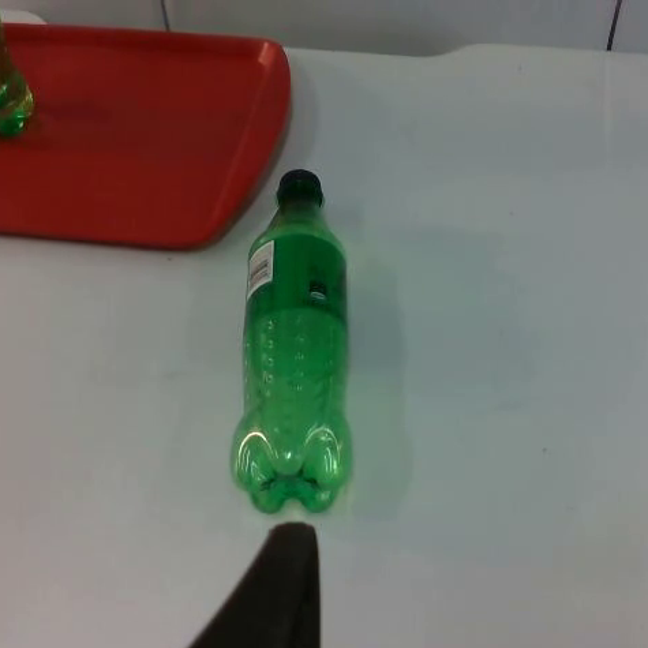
Question: Work out how far the bottle at <291, 449> is from the camera's viewpoint.
Answer: 407 millimeters

Question: Of the black cap at <299, 184> and the red tray at <152, 137>, which one is farther from the camera?
Answer: The red tray

Question: Does the width of the bottle at <291, 449> exceed 30 millimeters?
Answer: Yes

